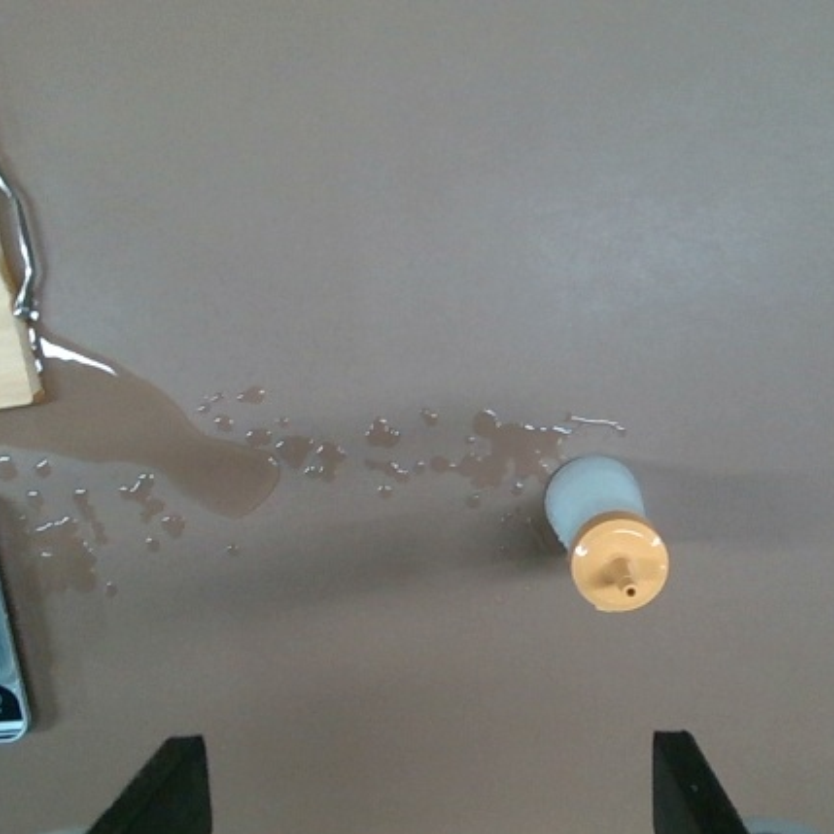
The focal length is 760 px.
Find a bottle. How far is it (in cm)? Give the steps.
Position in the image: (588, 533)
Opposite edges: (567, 550), (644, 517)
Span in the image = sqrt((644 - 567)**2 + (550 - 517)**2) = 84 px
Physical span ~ 4.6 cm
Depth = focal length * physical span / span in the image = 760 * 4.6 / 84 = 41.6 cm
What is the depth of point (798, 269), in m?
0.53
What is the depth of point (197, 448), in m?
0.57
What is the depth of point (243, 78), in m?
0.52
